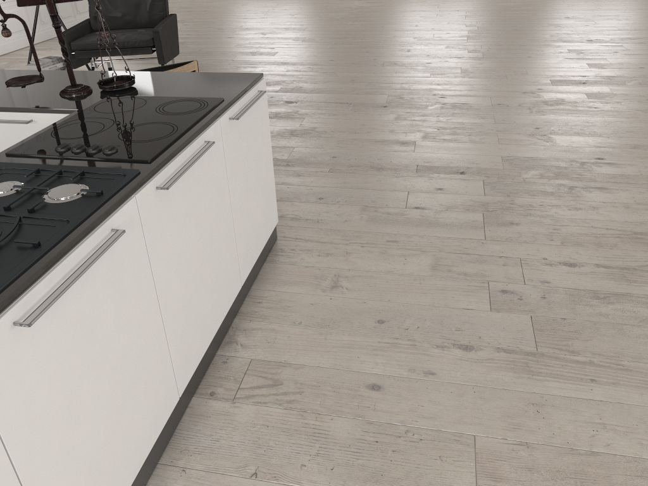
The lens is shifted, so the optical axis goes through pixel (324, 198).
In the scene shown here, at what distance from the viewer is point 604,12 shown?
8.37 m

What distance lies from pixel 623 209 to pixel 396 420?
198cm

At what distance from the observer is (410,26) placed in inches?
318

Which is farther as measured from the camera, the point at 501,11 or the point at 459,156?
the point at 501,11

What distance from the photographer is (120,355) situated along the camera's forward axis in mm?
1501

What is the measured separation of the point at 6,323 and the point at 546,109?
14.4ft

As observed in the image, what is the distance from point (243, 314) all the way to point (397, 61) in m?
4.49

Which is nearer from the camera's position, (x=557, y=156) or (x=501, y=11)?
(x=557, y=156)

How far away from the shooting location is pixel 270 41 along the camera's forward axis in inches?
296

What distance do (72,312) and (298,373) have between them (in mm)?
1020

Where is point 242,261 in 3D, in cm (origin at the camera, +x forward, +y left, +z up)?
(241, 35, -27)

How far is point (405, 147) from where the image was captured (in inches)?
158

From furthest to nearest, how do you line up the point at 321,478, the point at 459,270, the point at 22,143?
the point at 459,270 > the point at 22,143 > the point at 321,478

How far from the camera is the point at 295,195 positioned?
341 cm

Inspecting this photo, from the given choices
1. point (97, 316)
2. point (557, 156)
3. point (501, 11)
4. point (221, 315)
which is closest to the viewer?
point (97, 316)

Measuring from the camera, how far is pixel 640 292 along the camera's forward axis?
2.44 metres

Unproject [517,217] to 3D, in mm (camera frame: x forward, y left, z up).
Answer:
(3063, -1062, -105)

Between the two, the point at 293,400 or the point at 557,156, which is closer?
the point at 293,400

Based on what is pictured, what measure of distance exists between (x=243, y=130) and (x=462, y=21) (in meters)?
6.74

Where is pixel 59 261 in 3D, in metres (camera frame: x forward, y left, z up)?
(1.25, 0.59, -0.14)

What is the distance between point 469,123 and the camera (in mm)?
4397

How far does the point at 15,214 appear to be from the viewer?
1401mm

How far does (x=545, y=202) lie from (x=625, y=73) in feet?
10.2
